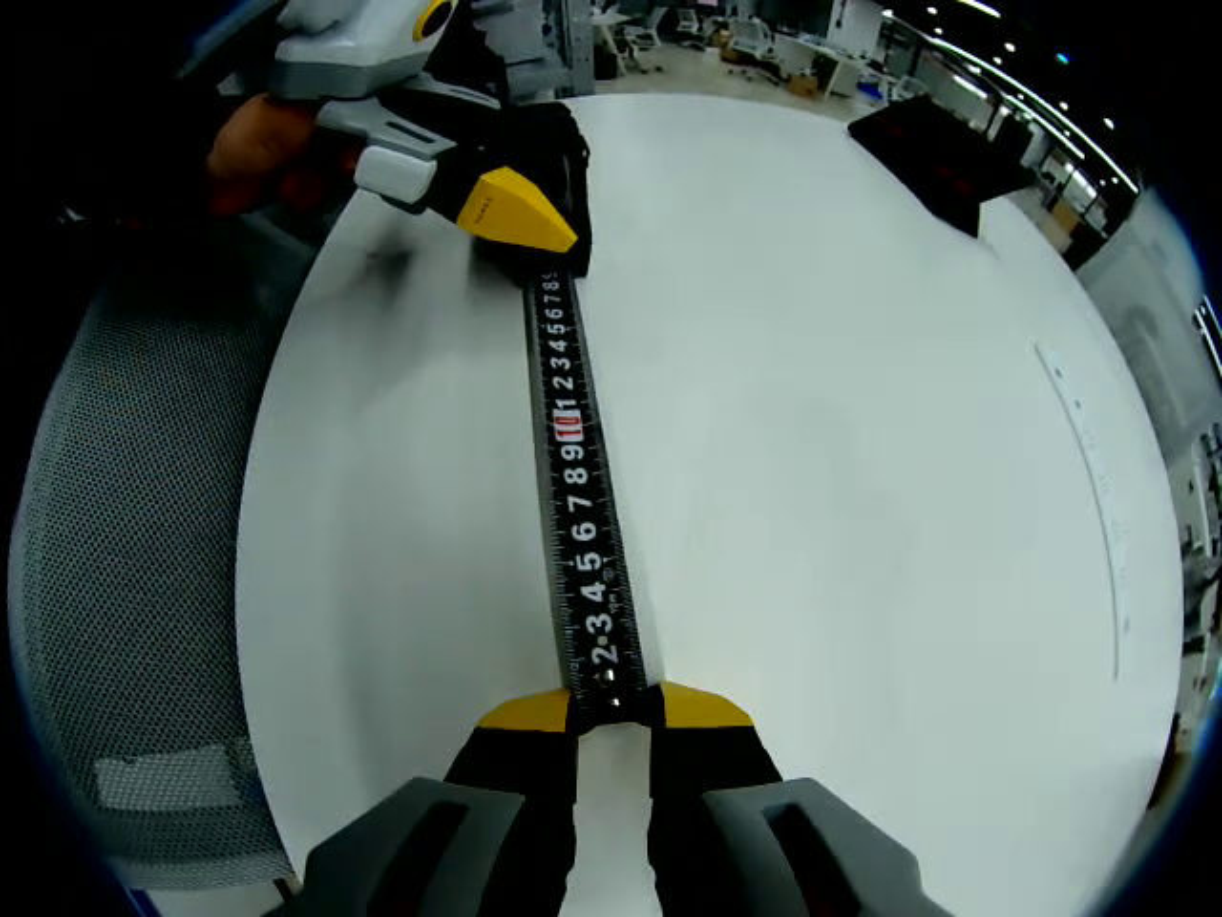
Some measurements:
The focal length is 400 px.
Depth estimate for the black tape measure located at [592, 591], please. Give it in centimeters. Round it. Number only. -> 12
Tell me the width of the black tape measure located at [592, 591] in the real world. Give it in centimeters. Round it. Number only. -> 2
